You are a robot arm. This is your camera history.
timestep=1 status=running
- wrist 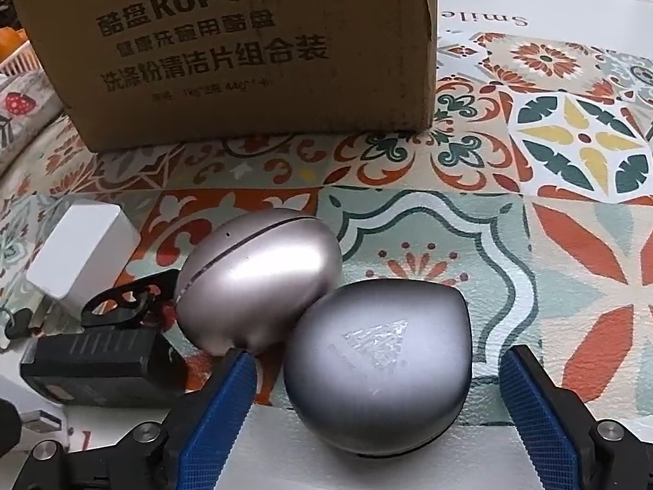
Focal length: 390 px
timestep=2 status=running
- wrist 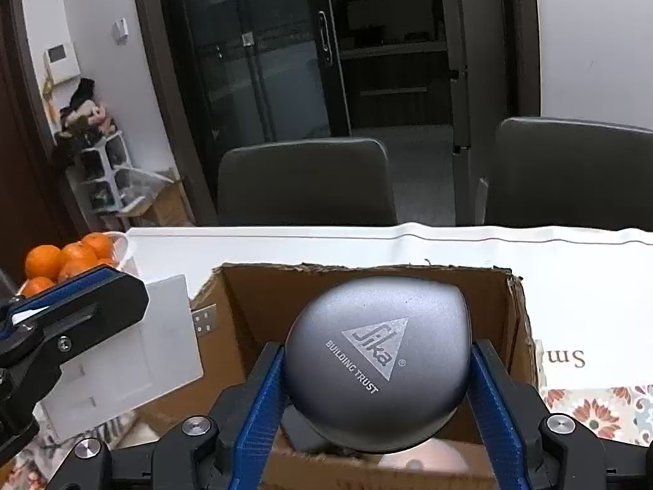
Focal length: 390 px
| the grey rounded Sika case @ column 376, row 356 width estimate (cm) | 5.0 |
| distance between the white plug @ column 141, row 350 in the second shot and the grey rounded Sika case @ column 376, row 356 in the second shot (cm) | 9.9 |
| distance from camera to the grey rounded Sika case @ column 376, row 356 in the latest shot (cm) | 9.8 |
